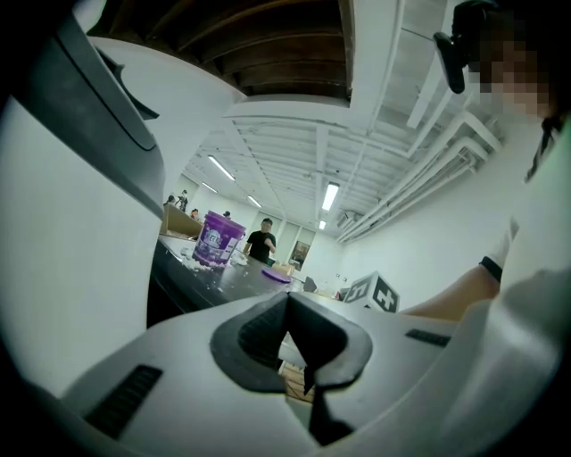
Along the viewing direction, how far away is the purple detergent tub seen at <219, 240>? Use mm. 423 mm
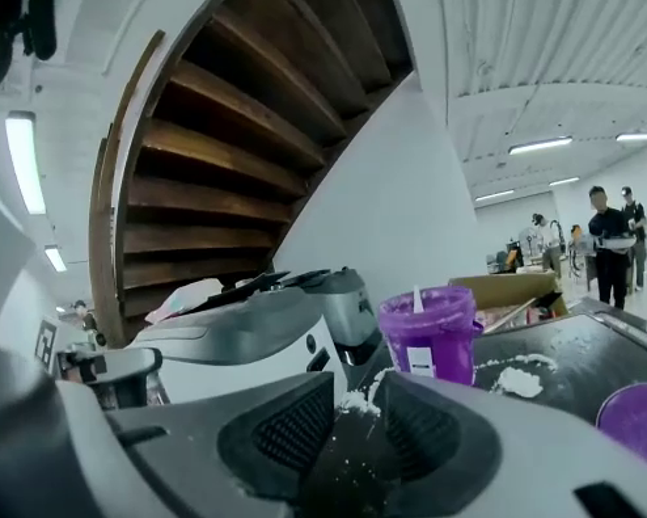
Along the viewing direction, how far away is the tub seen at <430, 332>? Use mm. 228 mm
